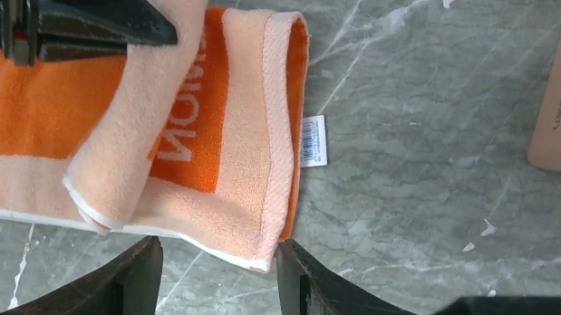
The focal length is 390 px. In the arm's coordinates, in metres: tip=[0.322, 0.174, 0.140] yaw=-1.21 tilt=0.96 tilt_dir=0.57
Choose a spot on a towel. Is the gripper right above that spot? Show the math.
Towel: pixel (137, 141)
Spot straight below the gripper: (280, 235)
Gap right in the image ≈ -0.078 m
Gap up in the image ≈ 0.059 m
Image right, in the arm's axes = (cos(yaw), sin(yaw)) = (cos(-1.21), sin(-1.21)) = (0.353, -0.936)
Image up, in the arm's axes = (-sin(yaw), cos(yaw)) = (0.936, 0.353)
Move = gap right × image right + gap up × image up = -0.078 × (0.353, -0.936) + 0.059 × (0.936, 0.353) = (0.028, 0.094) m
Goal = tip + move = (0.322, 0.174) + (0.028, 0.094) = (0.350, 0.268) m
Distance to move = √(0.028² + 0.094²) = 0.098 m
Lined up (within 0.02 m)? 0.098 ≥ 0.02, so no
